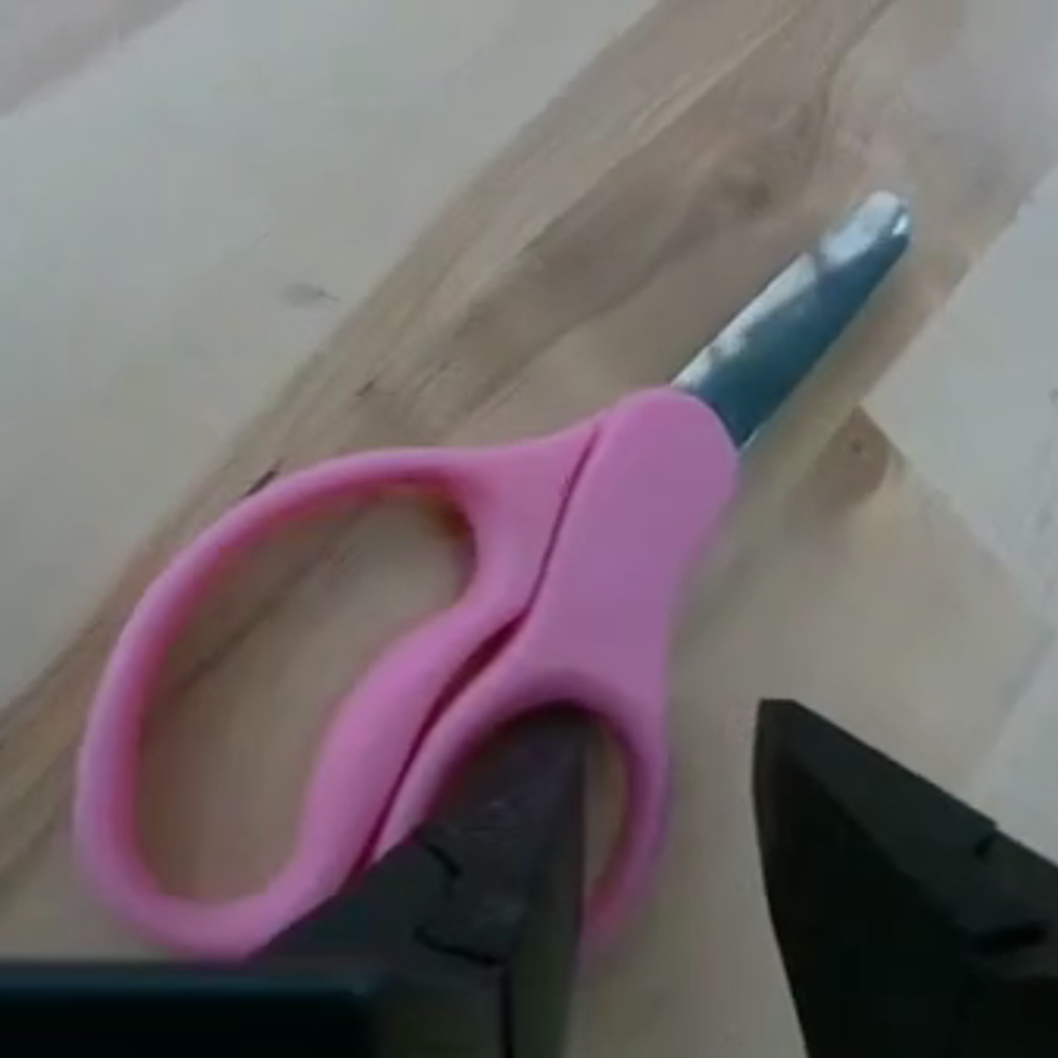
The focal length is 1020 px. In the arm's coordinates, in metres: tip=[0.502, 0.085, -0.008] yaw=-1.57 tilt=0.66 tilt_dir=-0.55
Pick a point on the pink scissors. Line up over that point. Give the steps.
Pink scissors: at (460, 672)
Where the gripper would land: (670, 745)
Offset right in the image ~ -0.024 m
Offset up in the image ~ 0.007 m
Image right, in the arm's axes = (cos(yaw), sin(yaw)) = (cos(-1.57), sin(-1.57)) = (0.001, -1.000)
Image up, in the arm's axes = (-sin(yaw), cos(yaw)) = (1.000, 0.001)
Move = offset right * image right + offset up * image up = -0.024 * (0.001, -1.000) + 0.007 * (1.000, 0.001) = (0.007, 0.024) m
Target = tip + move = (0.502, 0.085) + (0.007, 0.024) = (0.509, 0.109) m
Length of the move = sqrt(0.007**2 + 0.024**2) = 0.025 m
Lined up already (within 0.02 m)? 0.025 >= 0.02, so no
